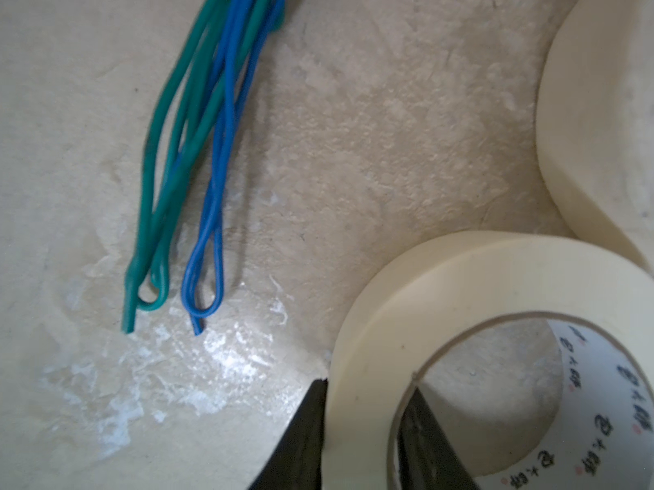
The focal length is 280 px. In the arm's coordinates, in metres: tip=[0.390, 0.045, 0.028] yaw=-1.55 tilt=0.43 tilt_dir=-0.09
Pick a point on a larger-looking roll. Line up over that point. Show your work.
Larger-looking roll: pixel (634, 434)
Where the gripper would land: (365, 395)
Offset right in the image ~ 0.081 m
Offset up in the image ~ -0.005 m
Image right, in the arm's axes = (cos(yaw), sin(yaw)) = (cos(-1.55), sin(-1.55)) = (0.021, -1.000)
Image up, in the arm's axes = (-sin(yaw), cos(yaw)) = (1.000, 0.021)
Move = offset right * image right + offset up * image up = 0.081 * (0.021, -1.000) + (-0.005) * (1.000, 0.021) = (-0.003, -0.081) m
New position = tip + move = (0.390, 0.045) + (-0.003, -0.081) = (0.387, -0.036) m
Length of the move = sqrt((-0.003)**2 + (-0.081)**2) = 0.081 m
Already lined up (within 0.02 m)? 0.081 >= 0.02, so no
